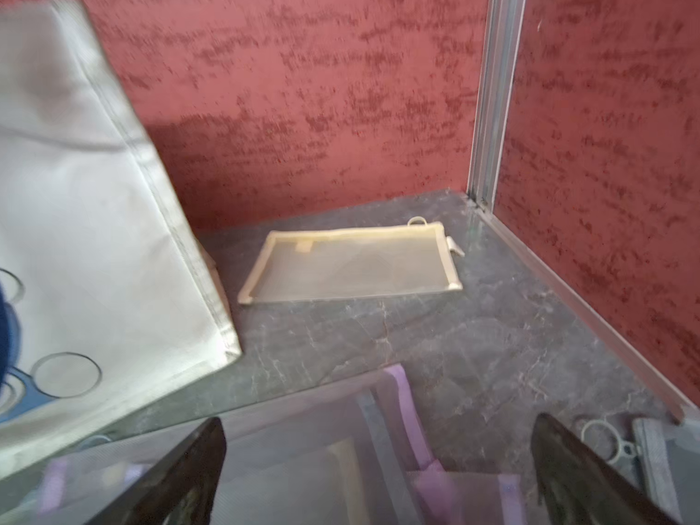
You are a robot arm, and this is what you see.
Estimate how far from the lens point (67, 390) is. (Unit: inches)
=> 9.1in
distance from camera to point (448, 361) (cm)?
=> 25.0cm
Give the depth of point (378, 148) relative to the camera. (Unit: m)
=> 0.459m
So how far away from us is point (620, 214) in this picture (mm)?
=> 281mm
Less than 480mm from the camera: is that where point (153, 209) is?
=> Yes
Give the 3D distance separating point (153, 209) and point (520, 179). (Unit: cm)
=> 43.5cm
